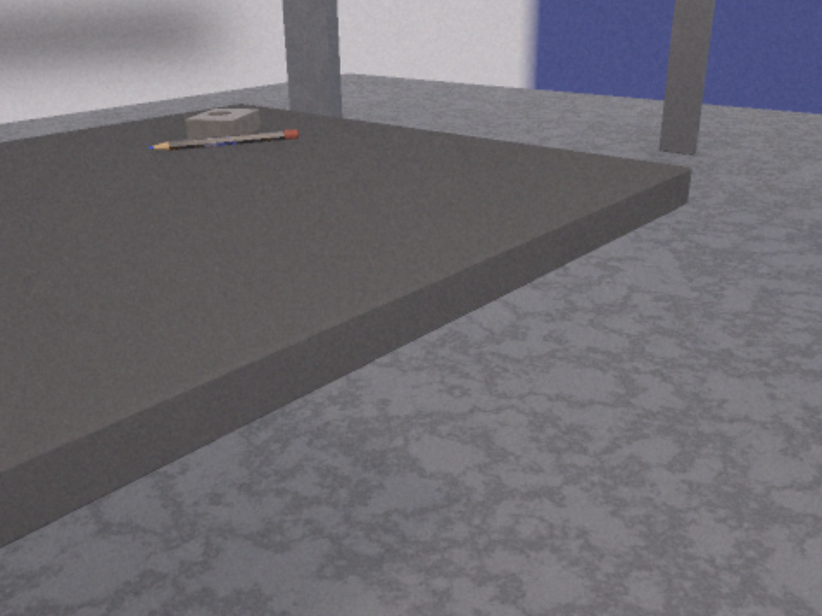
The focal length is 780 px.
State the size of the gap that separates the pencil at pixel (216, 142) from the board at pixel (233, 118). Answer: 0.6 inches
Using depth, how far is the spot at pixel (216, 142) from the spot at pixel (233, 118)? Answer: 1.7 inches
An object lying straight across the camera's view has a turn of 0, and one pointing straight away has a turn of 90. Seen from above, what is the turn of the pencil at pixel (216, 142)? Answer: 22 degrees
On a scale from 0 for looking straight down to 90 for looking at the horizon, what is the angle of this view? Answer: 67 degrees
